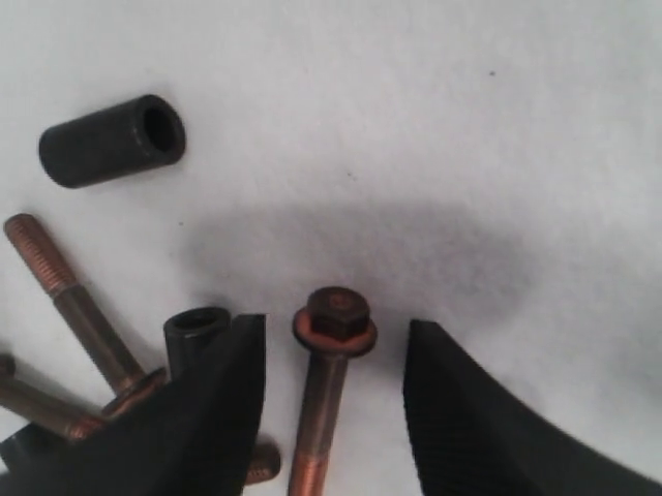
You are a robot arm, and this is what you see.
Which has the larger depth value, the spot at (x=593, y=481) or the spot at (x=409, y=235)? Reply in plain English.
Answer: The spot at (x=409, y=235) is further.
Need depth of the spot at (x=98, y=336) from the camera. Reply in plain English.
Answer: Somewhere near 13.9 centimeters.
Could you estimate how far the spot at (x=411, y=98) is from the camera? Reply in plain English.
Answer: 10.7 centimeters or so.
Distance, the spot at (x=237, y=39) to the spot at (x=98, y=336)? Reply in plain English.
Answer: Somewhere around 8.6 centimeters.
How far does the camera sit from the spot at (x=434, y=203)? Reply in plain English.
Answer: That's 11.1 centimeters.
